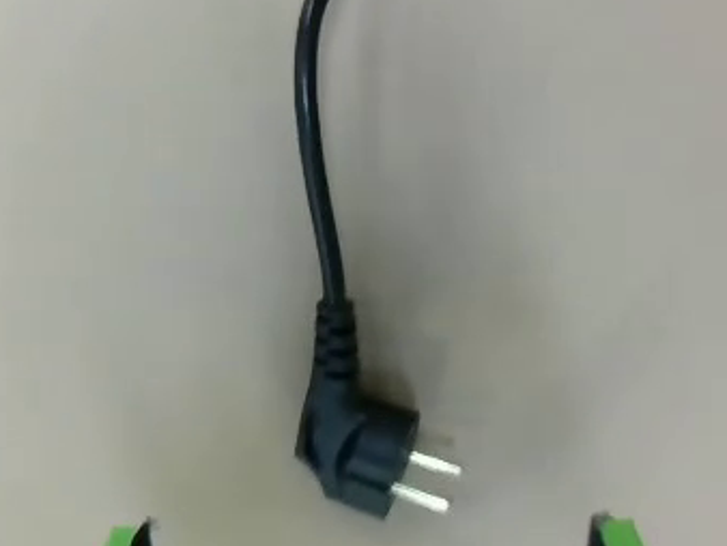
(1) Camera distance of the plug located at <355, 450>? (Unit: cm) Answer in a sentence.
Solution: I'd estimate 22.8 cm.
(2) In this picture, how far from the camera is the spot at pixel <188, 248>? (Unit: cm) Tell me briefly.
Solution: 25.1 cm or so.
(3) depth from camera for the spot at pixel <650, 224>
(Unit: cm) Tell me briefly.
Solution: 25.3 cm.
